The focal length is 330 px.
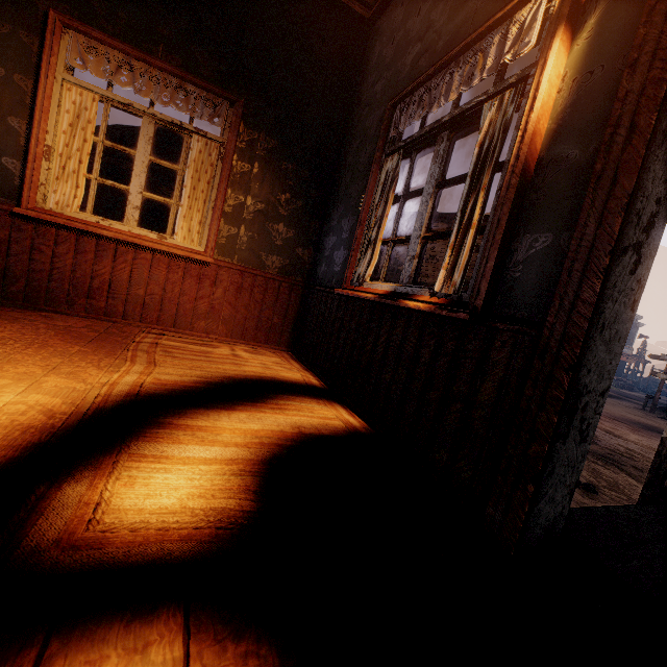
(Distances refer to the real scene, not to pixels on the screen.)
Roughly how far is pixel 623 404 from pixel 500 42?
76.8 feet

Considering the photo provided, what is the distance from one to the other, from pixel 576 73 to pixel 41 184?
385cm

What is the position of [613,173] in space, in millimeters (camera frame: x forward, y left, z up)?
(1118, -938, 536)

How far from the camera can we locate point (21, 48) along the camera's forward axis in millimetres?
2715

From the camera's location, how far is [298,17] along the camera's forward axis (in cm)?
343

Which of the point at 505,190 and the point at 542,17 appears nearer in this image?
the point at 505,190

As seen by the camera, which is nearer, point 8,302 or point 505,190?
point 505,190

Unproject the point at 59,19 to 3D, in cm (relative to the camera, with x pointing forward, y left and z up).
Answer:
(271, 222, 255)

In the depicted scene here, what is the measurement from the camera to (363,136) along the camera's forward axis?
3365mm

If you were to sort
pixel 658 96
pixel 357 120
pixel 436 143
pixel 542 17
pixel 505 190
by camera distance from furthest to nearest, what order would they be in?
pixel 357 120, pixel 436 143, pixel 542 17, pixel 505 190, pixel 658 96

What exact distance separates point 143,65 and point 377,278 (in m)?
16.8

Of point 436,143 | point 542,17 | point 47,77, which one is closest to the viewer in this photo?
point 542,17

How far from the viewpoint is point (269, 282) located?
12.4ft

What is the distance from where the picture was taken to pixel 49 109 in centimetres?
280

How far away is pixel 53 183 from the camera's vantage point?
2.91 metres

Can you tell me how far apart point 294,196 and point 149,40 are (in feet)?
5.93

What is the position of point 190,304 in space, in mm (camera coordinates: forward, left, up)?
(3520, 1512, 302)

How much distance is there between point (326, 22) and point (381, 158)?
2.05 metres

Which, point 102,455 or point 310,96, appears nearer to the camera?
point 102,455

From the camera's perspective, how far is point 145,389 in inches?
70.7

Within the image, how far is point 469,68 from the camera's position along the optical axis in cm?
193

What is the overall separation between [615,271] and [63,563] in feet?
5.89

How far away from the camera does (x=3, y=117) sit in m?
2.75
